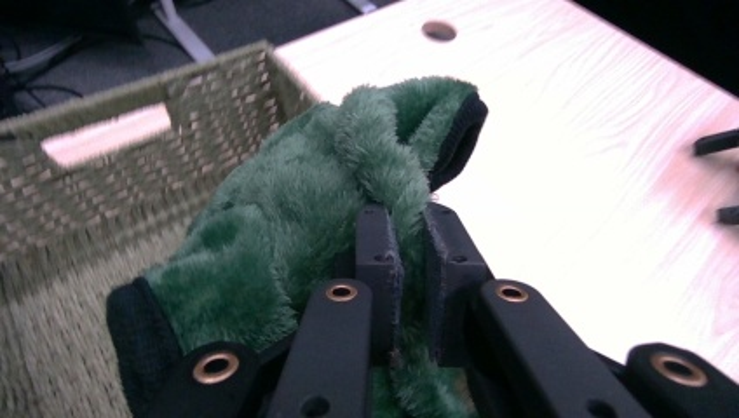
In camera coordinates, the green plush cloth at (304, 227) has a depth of 11.0 cm.
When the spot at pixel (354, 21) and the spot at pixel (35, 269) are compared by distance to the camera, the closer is the spot at pixel (35, 269).
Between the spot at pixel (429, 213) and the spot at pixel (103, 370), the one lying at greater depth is the spot at pixel (103, 370).
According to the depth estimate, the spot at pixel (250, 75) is 30.3 cm from the camera.
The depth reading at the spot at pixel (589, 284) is 34.2 cm.
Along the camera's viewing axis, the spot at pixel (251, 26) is 156.0 cm out.
